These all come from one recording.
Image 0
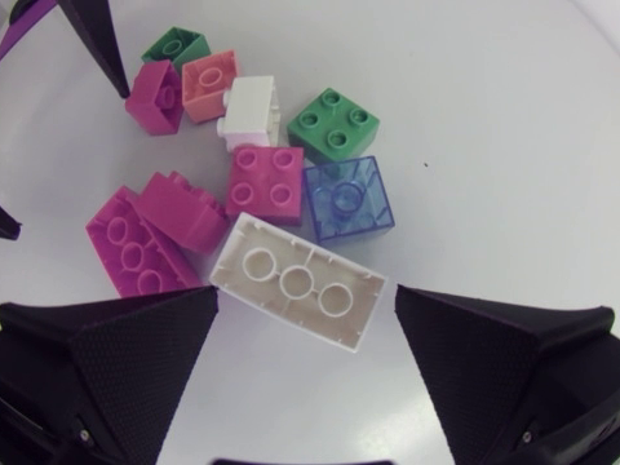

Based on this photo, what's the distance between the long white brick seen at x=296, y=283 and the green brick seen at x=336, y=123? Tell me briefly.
Roughly 73 mm.
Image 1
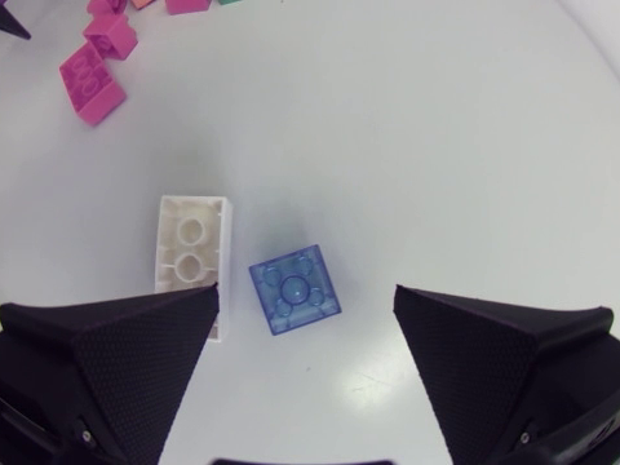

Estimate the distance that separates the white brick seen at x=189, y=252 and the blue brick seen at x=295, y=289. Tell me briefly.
I'd say 49 mm.
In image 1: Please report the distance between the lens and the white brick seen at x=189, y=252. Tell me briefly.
Close to 121 mm.
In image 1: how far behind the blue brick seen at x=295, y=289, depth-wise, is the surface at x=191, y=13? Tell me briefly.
35 mm more distance.
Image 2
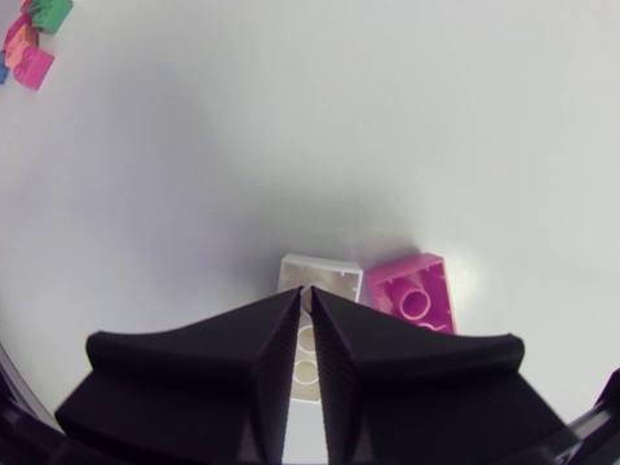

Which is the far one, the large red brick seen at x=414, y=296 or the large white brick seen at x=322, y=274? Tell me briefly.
I'd go with the large white brick.
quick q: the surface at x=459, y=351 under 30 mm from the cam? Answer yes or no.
no
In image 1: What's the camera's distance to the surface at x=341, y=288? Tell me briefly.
The camera is 145 mm from the surface at x=341, y=288.
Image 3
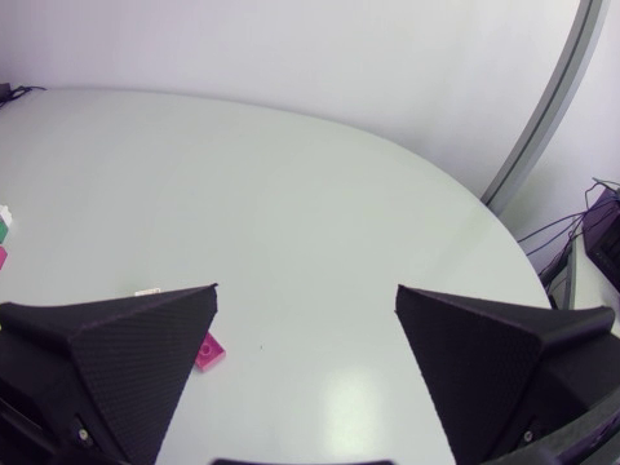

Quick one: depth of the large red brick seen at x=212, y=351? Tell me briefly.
The large red brick seen at x=212, y=351 sits about 269 mm away.
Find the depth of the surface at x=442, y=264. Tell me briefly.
Somewhere near 460 mm.
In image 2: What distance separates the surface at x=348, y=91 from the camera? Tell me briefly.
Approximately 129 mm.
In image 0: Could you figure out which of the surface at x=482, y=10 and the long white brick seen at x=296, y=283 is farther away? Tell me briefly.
That would be the surface at x=482, y=10.
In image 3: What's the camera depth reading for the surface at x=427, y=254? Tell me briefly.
I'd say 468 mm.
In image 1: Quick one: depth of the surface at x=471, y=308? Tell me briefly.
65 mm from the camera.
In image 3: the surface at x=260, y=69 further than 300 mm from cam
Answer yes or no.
yes
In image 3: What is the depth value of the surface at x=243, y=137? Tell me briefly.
Close to 589 mm.
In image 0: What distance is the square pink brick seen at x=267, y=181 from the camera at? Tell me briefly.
It's about 119 mm away.
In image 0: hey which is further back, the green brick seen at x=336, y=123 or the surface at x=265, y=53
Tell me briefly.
Farther: the surface at x=265, y=53
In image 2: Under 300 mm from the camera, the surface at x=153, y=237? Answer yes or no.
yes
